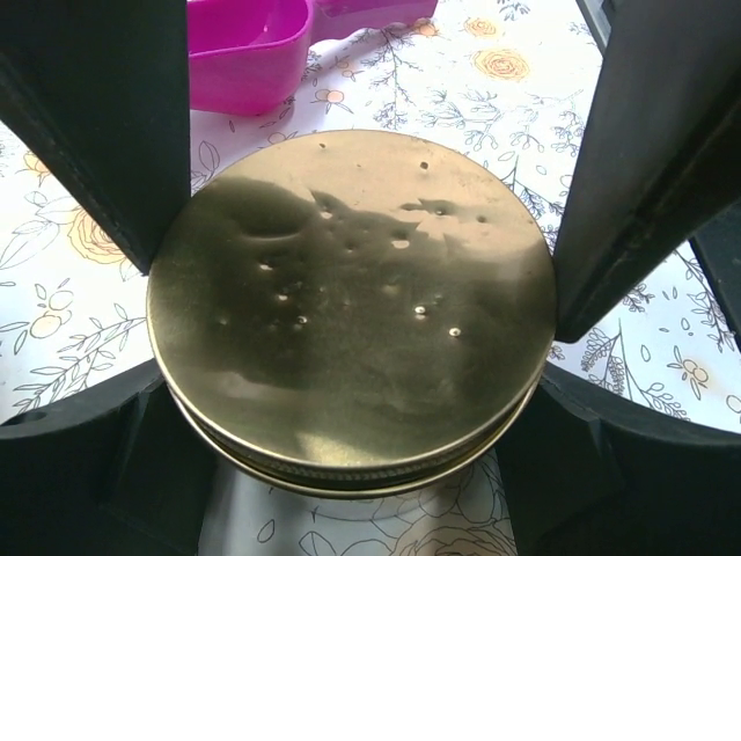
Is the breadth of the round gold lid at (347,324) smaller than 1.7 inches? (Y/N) N
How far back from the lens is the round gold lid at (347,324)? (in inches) 3.2
